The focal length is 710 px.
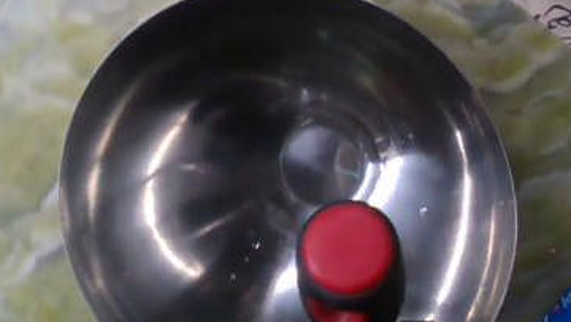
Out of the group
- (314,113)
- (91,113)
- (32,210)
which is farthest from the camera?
(32,210)

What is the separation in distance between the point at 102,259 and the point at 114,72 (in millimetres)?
116

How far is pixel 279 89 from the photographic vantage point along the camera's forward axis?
0.507 meters

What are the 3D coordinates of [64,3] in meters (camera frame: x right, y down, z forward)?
(-0.168, -0.120, 0.569)

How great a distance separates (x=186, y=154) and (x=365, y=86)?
12.5cm

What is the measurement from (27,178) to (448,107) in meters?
0.366

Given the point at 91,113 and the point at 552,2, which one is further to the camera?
the point at 552,2

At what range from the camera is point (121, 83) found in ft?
1.460

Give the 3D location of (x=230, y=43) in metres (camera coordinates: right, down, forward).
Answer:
(-0.034, -0.073, 0.451)

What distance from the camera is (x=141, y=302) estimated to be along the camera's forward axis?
466 millimetres

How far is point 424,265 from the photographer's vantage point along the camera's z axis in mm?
500

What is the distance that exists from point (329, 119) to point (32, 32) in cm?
24.2

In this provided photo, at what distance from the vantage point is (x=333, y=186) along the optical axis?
54.7 cm

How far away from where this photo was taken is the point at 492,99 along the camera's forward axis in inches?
20.15

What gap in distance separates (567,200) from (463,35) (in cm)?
14.6

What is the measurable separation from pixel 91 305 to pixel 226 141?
0.134 m

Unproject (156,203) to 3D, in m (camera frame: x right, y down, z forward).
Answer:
(-0.081, 0.027, 0.471)

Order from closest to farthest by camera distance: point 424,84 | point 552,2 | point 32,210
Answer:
point 424,84
point 552,2
point 32,210

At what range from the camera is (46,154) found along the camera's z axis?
60.5 cm

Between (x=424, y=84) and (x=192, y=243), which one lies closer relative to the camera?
(x=424, y=84)

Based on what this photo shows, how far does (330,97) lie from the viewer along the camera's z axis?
0.512 meters

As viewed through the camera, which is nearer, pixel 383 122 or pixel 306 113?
pixel 383 122

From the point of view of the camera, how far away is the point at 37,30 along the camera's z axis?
0.580 meters
